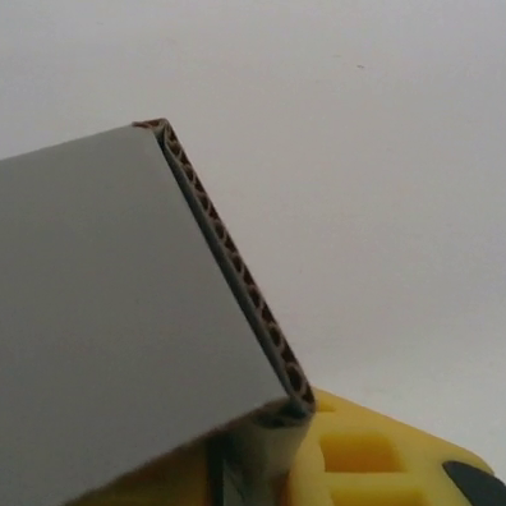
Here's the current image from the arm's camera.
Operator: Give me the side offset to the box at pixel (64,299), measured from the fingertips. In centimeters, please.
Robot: 2.2 cm to the left
